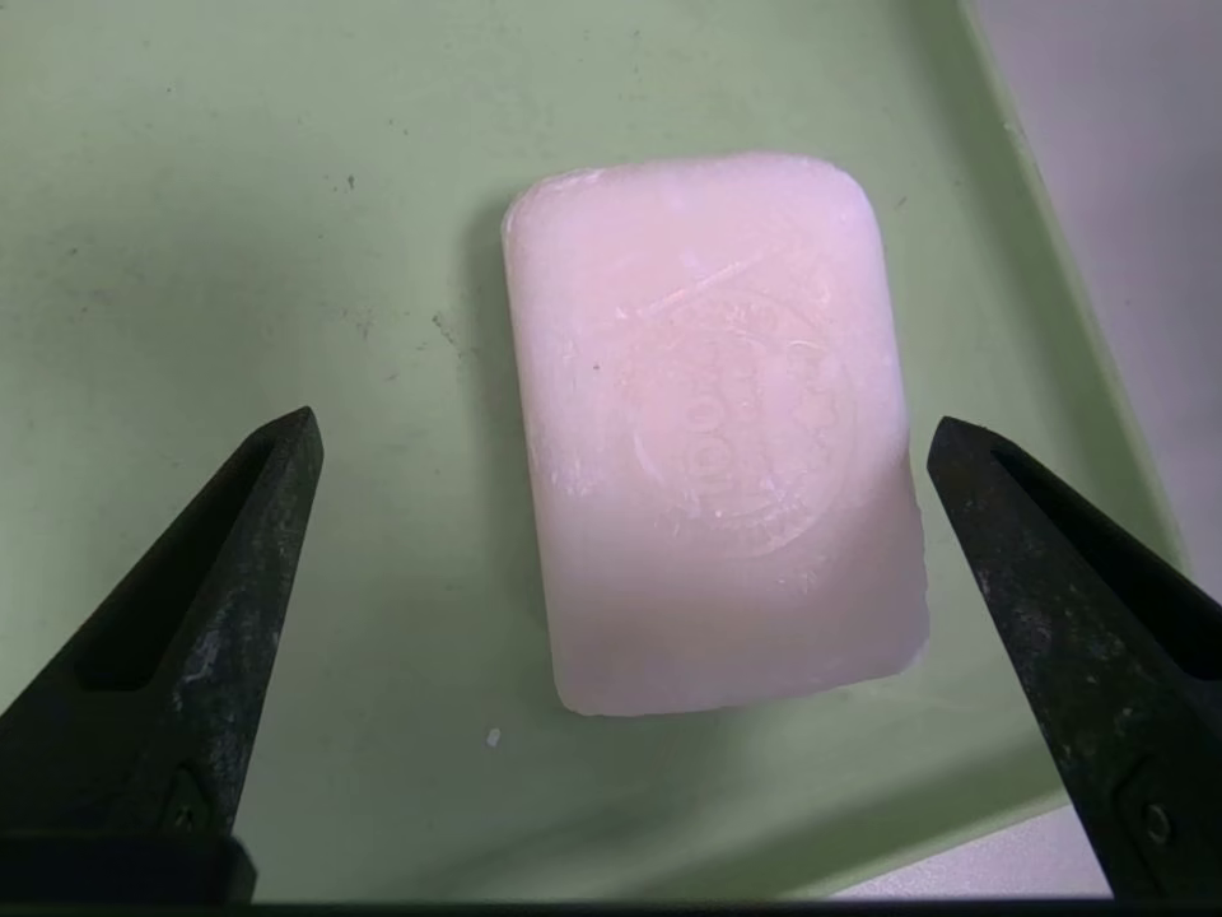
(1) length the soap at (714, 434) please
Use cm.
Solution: 8.4
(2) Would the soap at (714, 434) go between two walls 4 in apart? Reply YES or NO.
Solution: YES.
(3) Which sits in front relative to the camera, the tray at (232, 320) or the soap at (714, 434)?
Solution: soap
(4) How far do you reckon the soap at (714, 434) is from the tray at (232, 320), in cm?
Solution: 9.1
